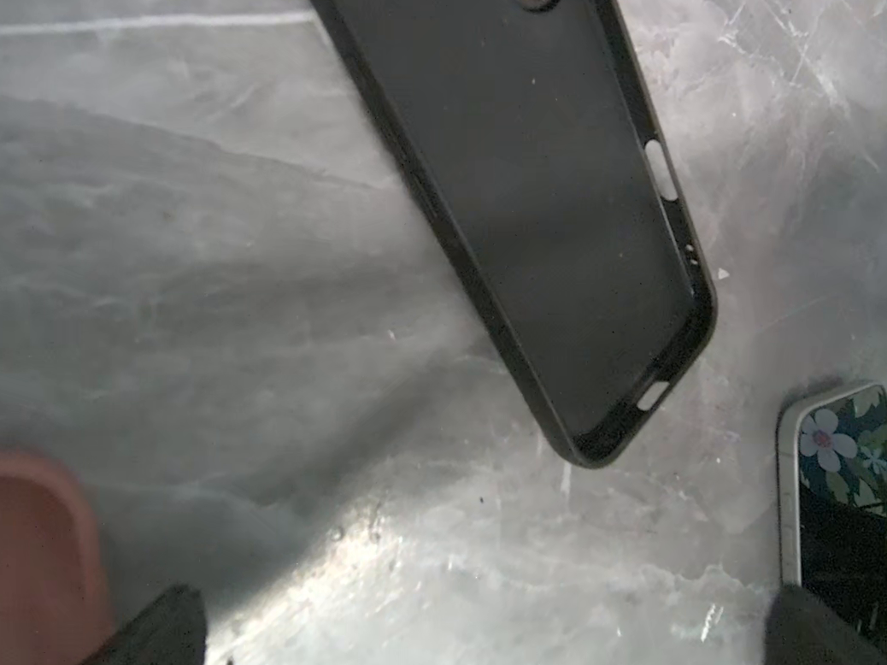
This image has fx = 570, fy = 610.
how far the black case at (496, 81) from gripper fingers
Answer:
11.5 centimetres
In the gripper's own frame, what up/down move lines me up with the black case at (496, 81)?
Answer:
up: 6.7 centimetres
